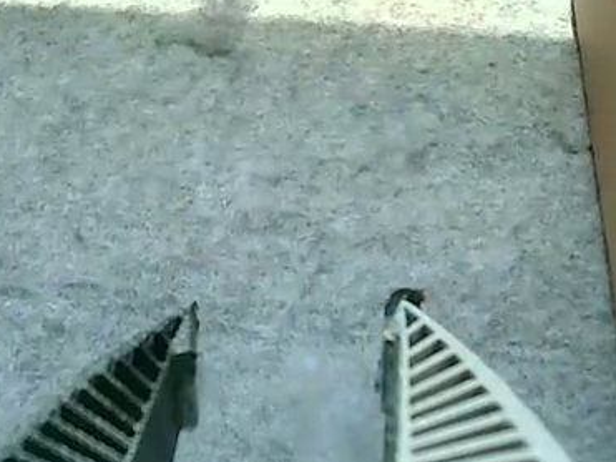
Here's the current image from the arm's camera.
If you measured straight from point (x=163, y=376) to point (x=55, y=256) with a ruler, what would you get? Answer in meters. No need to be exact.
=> They're about 0.14 m apart.
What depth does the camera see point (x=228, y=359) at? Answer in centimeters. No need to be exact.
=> The camera is 22 cm from point (x=228, y=359).
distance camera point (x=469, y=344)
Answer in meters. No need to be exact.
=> 0.23 m, roughly.
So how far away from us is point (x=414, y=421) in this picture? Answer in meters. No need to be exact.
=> Its depth is about 0.10 m.
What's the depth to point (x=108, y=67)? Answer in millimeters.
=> 290 mm from the camera.
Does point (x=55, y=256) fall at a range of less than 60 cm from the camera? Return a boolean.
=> True
